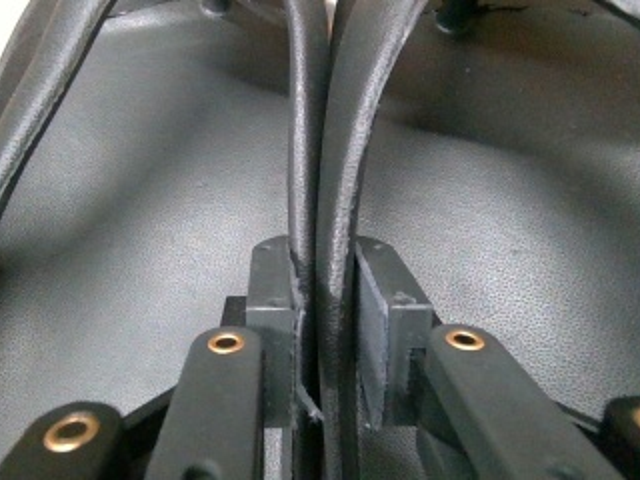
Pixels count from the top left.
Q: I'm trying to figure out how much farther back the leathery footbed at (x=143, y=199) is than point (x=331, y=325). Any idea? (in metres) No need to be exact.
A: 0.07 m
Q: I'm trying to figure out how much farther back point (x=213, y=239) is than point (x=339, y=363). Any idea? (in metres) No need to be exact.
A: 0.06 m
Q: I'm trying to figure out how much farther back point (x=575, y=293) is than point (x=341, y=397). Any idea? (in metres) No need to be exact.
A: 0.04 m
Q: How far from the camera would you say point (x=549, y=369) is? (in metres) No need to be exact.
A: 0.12 m
